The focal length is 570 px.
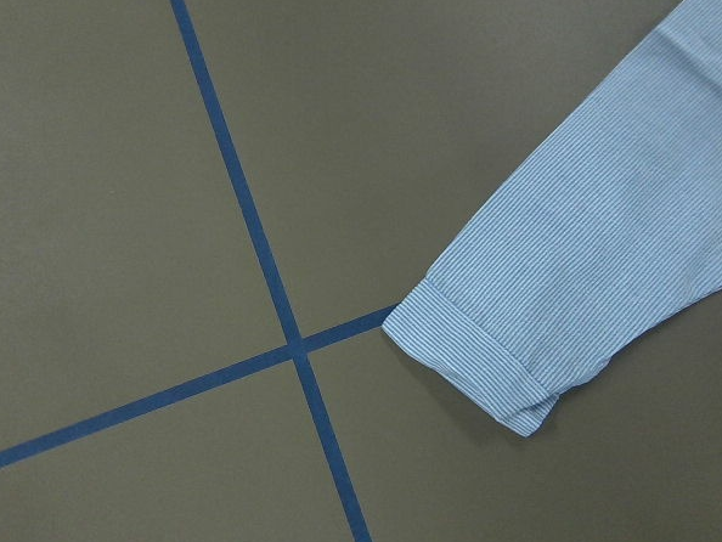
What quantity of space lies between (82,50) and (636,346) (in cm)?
43.7

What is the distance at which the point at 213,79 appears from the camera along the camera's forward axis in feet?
1.326

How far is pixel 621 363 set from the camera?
1.187ft

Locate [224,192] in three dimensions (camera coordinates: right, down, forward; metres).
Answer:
(-0.094, -0.054, 0.389)

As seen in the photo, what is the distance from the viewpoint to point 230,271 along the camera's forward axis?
0.380 m

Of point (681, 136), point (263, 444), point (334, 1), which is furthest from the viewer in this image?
point (334, 1)

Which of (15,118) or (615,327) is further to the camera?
(15,118)

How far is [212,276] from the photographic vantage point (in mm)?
380

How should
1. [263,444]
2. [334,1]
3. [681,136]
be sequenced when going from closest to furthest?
[263,444], [681,136], [334,1]

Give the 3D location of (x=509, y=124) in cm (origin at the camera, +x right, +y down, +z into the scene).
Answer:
(10.3, -10.1, 39.1)

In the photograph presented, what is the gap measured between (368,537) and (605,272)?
8.90 inches

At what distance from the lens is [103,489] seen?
35.8 centimetres

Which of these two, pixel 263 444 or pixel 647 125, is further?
pixel 647 125

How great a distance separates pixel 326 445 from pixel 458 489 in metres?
0.087

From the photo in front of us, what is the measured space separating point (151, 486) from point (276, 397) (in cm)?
9.6

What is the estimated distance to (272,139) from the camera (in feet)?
1.295

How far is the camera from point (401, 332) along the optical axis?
365mm

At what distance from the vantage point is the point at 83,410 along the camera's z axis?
367 mm

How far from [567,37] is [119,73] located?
1.053 feet

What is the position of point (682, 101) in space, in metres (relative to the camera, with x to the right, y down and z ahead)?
(0.222, -0.117, 0.389)

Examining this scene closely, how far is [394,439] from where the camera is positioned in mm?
358

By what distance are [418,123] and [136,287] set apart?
22.3cm

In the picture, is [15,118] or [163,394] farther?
[15,118]
